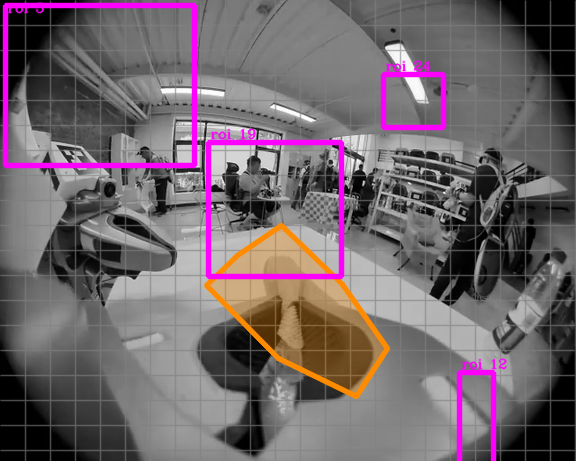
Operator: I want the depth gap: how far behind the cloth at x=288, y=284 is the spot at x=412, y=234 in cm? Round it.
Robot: 146 cm
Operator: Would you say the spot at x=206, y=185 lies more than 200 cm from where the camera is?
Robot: yes
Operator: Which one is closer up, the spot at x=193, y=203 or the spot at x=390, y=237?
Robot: the spot at x=390, y=237
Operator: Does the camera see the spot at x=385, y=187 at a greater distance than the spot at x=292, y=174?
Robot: no
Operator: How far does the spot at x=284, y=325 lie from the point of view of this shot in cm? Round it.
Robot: 10 cm
